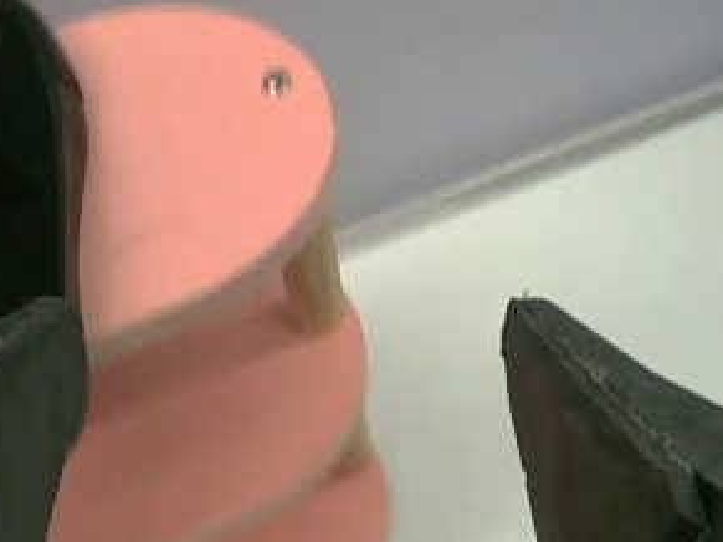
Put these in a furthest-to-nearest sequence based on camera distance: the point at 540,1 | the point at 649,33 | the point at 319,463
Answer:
the point at 649,33 → the point at 540,1 → the point at 319,463

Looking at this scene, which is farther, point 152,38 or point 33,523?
point 152,38

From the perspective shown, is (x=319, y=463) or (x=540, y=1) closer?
(x=319, y=463)

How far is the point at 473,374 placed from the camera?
725 mm

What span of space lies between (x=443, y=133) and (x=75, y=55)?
16.38 inches

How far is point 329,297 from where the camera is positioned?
49.8 cm

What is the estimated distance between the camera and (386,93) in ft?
2.404

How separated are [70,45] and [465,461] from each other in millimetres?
399

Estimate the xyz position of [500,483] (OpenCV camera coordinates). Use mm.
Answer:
(93, 143, 671)

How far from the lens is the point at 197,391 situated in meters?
0.502

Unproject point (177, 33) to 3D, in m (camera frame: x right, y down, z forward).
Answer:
(-0.083, -0.107, 0.428)

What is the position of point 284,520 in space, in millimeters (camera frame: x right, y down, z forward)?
(-50, 160, 637)

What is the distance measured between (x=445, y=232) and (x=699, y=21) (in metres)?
0.283

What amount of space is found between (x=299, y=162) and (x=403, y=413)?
0.372 metres

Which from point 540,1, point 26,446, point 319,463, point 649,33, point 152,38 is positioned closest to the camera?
point 26,446

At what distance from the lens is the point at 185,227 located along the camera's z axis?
35.5cm

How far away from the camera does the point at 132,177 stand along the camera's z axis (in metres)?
0.373

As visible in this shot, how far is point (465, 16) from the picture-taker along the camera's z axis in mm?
707

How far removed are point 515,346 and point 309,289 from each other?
35.1 centimetres

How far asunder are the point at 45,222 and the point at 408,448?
0.436 metres

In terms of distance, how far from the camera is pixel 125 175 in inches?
14.73

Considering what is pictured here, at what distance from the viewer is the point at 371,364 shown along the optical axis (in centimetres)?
73.8
